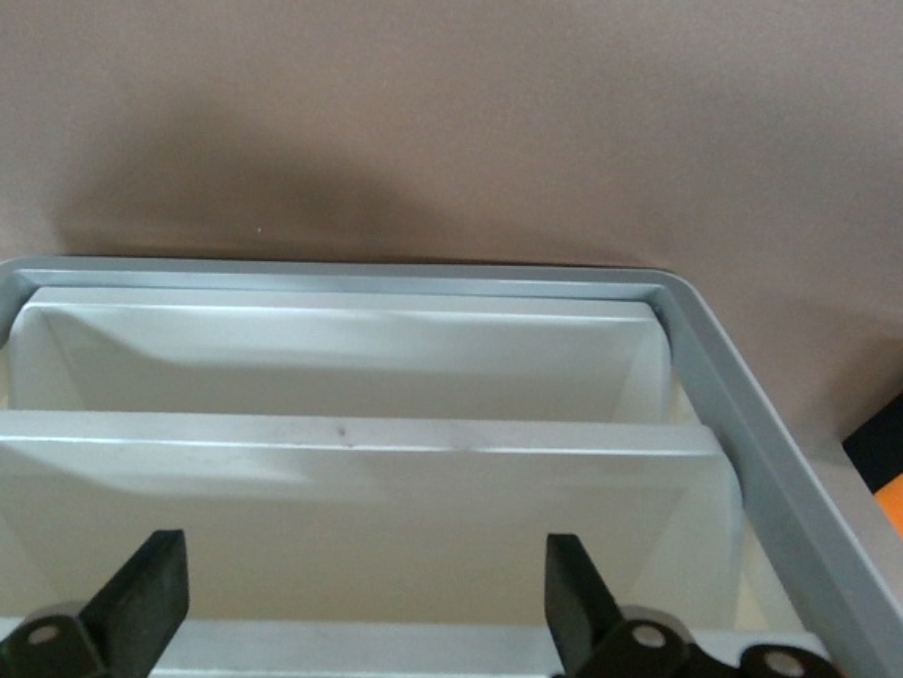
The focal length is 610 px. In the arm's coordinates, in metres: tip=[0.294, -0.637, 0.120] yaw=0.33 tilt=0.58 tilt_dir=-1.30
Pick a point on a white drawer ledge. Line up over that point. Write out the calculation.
White drawer ledge: at (321, 433)
Spot straight below the gripper: (374, 471)
Offset right in the picture ≈ -0.017 m
Offset up in the picture ≈ 0.010 m
Picture right, in the arm's axes = (cos(yaw), sin(yaw)) = (cos(0.33), sin(0.33)) = (0.946, 0.324)
Picture up, in the arm's axes = (-sin(yaw), cos(yaw)) = (-0.324, 0.946)
Move = offset right * picture right + offset up * picture up = -0.017 * (0.946, 0.324) + 0.010 * (-0.324, 0.946) = (-0.019, 0.004) m
Goal = tip + move = (0.294, -0.637) + (-0.019, 0.004) = (0.275, -0.633) m
Distance to move = sqrt((-0.019)^2 + 0.004^2) = 0.019 m
Lined up before moving (within 0.02 m)? 0.019 < 0.02, so yes
